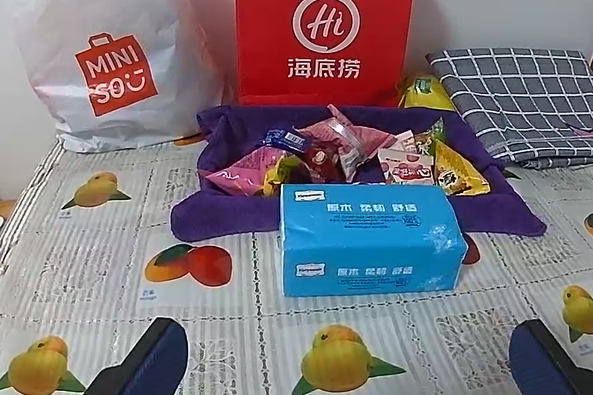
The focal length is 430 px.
Judged by actual dimensions rather than image size, the smaller of the red bag at (322, 0) and the blue tissue pack is the blue tissue pack.
To place the purple towel at (485, 214) at the red bag at (322, 0), the robot would have to move it horizontally to the left in the image.
Toward the purple towel at (485, 214), the red bag at (322, 0) must move in the image in this vertical direction: down.
In this shot, the vertical image direction of the white bag at (117, 60) with respect to the red bag at (322, 0) is down.
Left/right direction to push the white bag at (117, 60) to the blue tissue pack: right.
Sliding the white bag at (117, 60) over to the blue tissue pack would move it in the image in this vertical direction: down.
